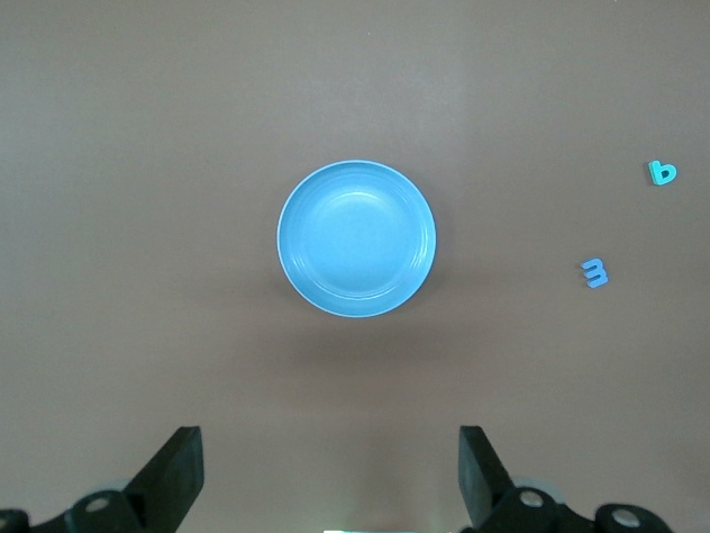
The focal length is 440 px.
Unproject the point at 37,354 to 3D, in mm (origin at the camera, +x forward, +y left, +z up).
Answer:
(622, 455, -127)

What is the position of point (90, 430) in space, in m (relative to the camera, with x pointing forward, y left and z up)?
(0.643, 0.393, -0.243)

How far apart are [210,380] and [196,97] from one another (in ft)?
1.25

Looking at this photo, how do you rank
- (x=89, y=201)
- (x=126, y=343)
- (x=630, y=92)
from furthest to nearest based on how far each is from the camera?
(x=126, y=343) > (x=89, y=201) > (x=630, y=92)

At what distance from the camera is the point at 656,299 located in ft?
1.86

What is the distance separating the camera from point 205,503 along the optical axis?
660mm

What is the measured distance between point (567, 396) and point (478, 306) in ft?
0.61

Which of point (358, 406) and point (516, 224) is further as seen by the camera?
point (358, 406)

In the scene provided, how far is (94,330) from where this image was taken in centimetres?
61.0

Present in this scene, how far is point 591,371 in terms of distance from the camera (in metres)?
0.59

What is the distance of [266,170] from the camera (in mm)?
555

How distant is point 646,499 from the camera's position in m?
0.62

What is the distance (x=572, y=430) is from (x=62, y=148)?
787 millimetres

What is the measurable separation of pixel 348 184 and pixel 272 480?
1.475ft

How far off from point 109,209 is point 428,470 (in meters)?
0.57

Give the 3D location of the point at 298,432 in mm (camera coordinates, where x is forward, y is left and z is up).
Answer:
(628, 82, -240)

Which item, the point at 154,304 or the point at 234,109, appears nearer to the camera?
the point at 234,109

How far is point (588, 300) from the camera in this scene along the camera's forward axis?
0.57 meters

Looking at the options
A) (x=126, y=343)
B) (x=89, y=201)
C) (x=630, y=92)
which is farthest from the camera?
(x=126, y=343)

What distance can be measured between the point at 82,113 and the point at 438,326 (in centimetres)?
53.5

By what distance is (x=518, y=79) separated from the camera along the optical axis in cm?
52.0

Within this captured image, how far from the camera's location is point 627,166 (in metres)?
0.53

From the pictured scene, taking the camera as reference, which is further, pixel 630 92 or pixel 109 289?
pixel 109 289
